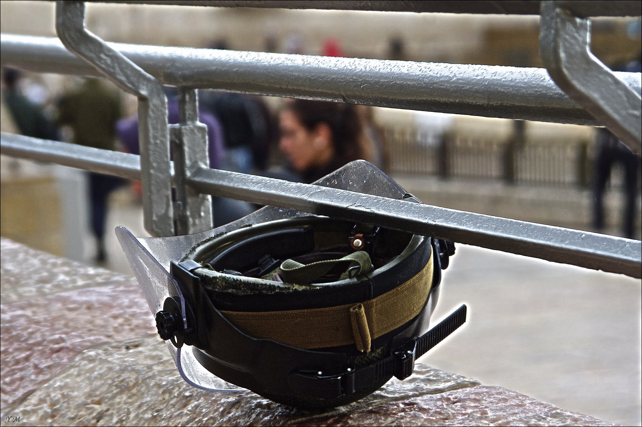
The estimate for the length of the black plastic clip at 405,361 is 0.04 metres.
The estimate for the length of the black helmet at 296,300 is 0.34 metres.
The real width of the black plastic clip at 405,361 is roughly 0.02 metres.
